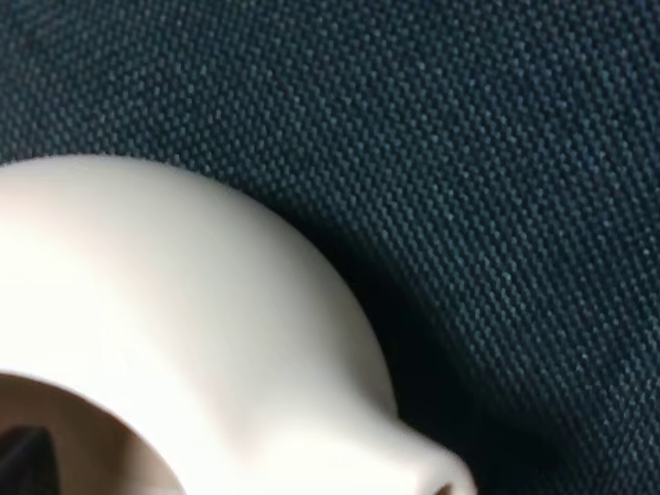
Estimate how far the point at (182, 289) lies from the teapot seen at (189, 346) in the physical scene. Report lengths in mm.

7 mm

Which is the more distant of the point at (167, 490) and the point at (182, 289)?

the point at (167, 490)

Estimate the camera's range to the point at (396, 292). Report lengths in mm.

148 mm

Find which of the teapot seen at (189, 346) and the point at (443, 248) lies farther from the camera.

the point at (443, 248)

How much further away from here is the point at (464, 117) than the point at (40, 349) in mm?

42 mm

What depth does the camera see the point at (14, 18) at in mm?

148 mm

